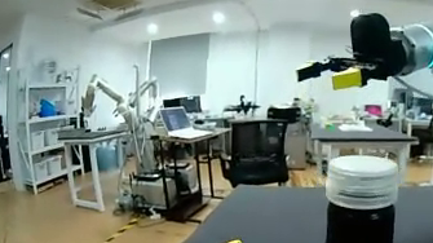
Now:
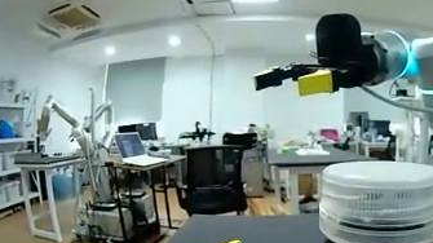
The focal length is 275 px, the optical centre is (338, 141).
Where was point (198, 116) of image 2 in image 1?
[243, 90]
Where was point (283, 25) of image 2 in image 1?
[328, 2]
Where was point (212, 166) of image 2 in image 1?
[256, 139]
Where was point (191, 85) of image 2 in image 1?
[236, 60]
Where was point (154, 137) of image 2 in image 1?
[198, 110]
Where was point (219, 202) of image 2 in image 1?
[261, 173]
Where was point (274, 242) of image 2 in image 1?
[310, 210]
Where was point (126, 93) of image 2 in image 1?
[170, 68]
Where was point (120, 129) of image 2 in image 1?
[165, 104]
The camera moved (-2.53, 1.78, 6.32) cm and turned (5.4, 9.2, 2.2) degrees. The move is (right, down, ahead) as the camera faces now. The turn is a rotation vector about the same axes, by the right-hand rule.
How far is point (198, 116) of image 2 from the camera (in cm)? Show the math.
Match in image 1: (243, 90)
Lens distortion: too large to triangulate
Depth by eye ≈ 408.5 cm
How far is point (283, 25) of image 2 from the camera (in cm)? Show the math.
Match in image 1: (328, 2)
Lens distortion: too large to triangulate
Depth by eye ≈ 330.3 cm
